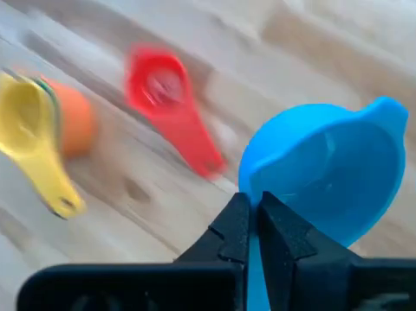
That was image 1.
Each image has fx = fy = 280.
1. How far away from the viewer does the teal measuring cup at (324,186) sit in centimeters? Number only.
13.0
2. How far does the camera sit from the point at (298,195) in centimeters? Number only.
13.3
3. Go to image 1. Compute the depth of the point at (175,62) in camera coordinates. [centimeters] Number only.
26.1
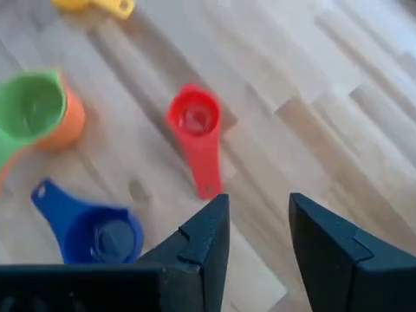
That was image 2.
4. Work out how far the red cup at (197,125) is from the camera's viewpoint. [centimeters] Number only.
35.7
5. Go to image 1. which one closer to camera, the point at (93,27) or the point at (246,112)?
point at (246,112)
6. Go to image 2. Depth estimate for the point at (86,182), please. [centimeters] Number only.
36.0
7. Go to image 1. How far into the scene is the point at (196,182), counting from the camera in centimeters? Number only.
28.7
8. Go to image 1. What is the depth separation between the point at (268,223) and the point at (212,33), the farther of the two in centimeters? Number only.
20.0
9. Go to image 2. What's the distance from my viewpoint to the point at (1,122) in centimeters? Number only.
33.4
